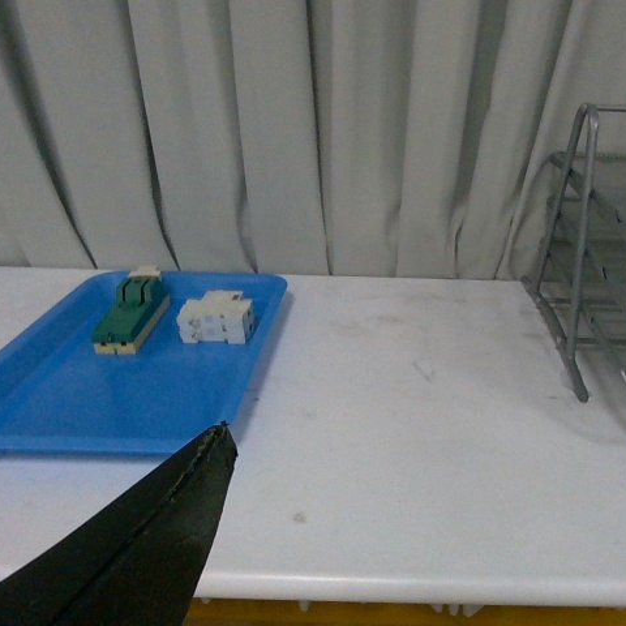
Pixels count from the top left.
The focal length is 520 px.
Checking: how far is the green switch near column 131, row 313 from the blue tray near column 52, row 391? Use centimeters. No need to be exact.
I get 11 centimeters.
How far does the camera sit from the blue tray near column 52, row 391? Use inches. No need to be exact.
The camera is 20 inches from the blue tray near column 52, row 391.
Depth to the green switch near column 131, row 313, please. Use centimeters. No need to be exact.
Estimated at 58 centimeters.
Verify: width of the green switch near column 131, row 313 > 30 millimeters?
yes
